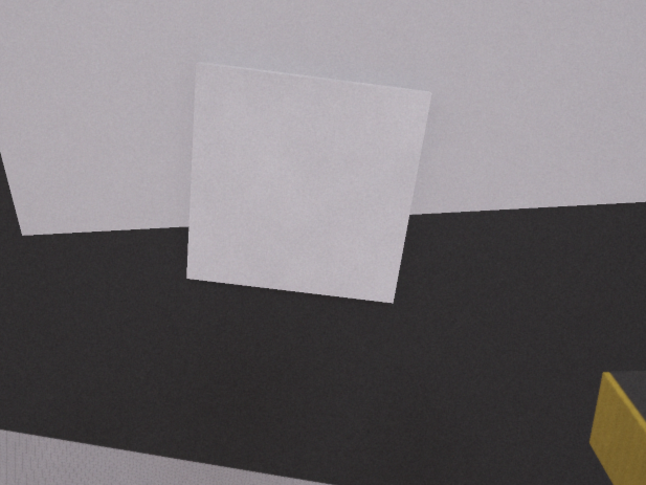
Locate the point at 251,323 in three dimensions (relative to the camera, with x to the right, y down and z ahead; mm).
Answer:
(-28, 31, 233)

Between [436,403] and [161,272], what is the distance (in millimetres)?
122

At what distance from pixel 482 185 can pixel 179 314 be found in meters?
0.123

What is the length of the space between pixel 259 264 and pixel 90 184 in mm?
66

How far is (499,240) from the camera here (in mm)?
218

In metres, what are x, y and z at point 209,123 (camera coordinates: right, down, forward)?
(-0.038, -0.040, 0.198)

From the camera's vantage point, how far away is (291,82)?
0.193 metres

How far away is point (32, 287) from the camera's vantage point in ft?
0.751

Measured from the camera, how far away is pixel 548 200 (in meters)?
0.211

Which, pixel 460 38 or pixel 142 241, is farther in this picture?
pixel 142 241

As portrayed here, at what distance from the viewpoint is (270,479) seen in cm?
133.8

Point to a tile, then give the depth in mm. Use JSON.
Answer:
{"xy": [302, 181], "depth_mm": 205}

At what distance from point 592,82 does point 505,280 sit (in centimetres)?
7.5

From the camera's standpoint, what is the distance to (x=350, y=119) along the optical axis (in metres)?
0.197

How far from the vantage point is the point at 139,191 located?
0.213 metres

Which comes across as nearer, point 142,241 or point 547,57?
point 547,57

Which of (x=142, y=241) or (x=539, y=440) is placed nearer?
(x=142, y=241)

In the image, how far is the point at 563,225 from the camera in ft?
0.706
